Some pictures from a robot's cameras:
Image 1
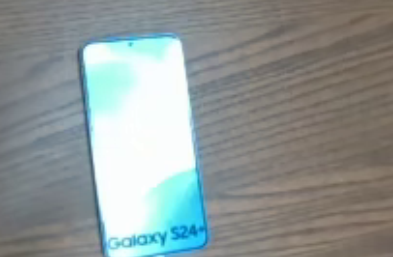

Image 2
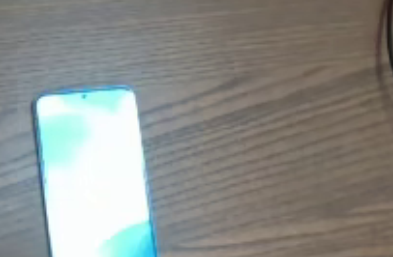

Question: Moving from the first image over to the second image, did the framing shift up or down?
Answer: up

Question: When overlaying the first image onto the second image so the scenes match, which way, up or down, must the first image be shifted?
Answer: down

